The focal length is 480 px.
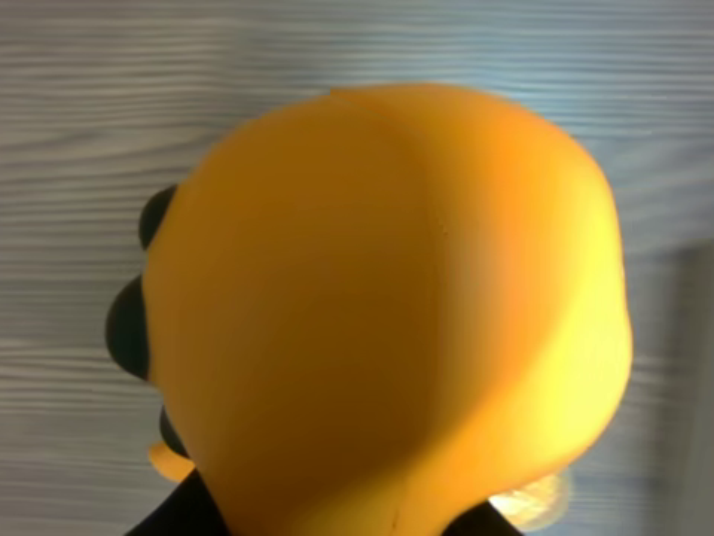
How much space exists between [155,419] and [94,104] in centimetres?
18.2

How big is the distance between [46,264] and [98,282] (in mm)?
31

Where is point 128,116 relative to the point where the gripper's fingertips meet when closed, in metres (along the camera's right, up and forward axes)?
(-0.118, 0.116, 0.160)

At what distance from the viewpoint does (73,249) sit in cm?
26.5

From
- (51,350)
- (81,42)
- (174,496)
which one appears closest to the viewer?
(174,496)

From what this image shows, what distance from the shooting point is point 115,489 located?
0.286 meters

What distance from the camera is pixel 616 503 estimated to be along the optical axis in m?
0.297

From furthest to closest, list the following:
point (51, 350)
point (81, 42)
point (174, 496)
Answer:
point (51, 350) → point (81, 42) → point (174, 496)

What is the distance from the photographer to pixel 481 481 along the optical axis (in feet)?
0.218

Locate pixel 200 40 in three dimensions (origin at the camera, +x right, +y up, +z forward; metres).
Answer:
(-0.083, 0.120, 0.251)

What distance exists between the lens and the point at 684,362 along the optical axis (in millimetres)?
283

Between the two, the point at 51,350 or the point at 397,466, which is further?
the point at 51,350

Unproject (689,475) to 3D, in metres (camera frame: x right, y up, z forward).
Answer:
(0.196, -0.123, 0.293)

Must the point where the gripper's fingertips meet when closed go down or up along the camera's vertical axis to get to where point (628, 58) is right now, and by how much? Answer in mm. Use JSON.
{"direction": "up", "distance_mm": 144}

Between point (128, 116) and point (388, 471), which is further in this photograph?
point (128, 116)

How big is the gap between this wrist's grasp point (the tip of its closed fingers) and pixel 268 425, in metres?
0.033

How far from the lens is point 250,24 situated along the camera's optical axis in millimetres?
251

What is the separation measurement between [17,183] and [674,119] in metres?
0.360

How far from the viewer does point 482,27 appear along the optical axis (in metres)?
0.255

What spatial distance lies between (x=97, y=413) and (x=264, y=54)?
0.227 meters

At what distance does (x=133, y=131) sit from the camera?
0.841 feet

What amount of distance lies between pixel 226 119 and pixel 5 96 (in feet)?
0.401

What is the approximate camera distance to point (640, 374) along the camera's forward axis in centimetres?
28.5

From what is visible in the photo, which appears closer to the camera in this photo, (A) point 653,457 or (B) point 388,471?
(B) point 388,471

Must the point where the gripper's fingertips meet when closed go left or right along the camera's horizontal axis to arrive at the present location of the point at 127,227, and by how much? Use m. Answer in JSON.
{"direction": "left", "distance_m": 0.123}

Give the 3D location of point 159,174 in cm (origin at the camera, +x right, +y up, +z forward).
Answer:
(-10.9, 5.1, 26.0)

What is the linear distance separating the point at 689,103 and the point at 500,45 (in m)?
0.106
